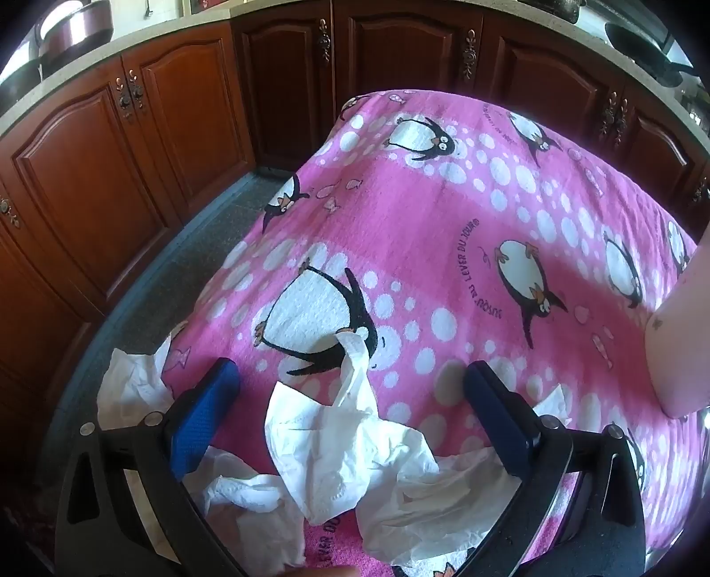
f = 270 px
(1) Which has the larger distance to the camera, the spot at pixel [465, 306] or the spot at pixel [499, 221]?
Solution: The spot at pixel [499, 221]
(2) Compare the spot at pixel [462, 219] with the spot at pixel [405, 468]: which one is closer to the camera?
Solution: The spot at pixel [405, 468]
(3) How far away from the viewer does the spot at pixel [284, 401] sit? Answer in centimeters.
Solution: Approximately 8.5 centimetres
(4) How far does the camera sit from the spot at pixel [152, 372]? Answer in centimeters.
Solution: Approximately 9.5 centimetres
(5) Tell me the distance from the viewpoint to the spot at pixel [535, 266]. Answer in centimeters.
Solution: Approximately 12.9 centimetres
(6) I'm wondering how far the spot at pixel [405, 468] is from the spot at pixel [499, 221]. Answer in centimeters.
Solution: Approximately 13.9 centimetres
